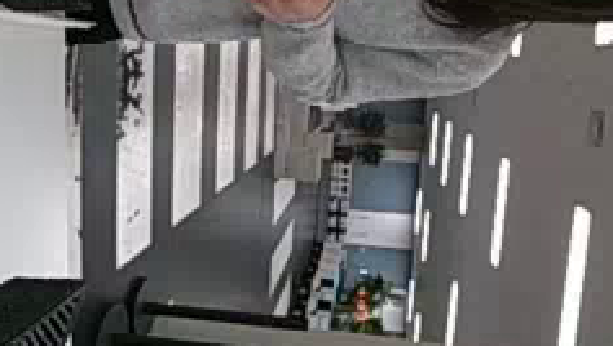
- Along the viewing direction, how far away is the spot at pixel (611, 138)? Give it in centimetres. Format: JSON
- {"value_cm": 373.2}
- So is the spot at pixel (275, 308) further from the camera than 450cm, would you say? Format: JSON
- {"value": true}
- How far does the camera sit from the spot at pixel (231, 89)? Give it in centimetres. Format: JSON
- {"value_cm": 447.4}
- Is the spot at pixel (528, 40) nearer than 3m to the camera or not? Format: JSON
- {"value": false}
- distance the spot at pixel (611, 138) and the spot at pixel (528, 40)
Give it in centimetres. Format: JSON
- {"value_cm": 244.6}
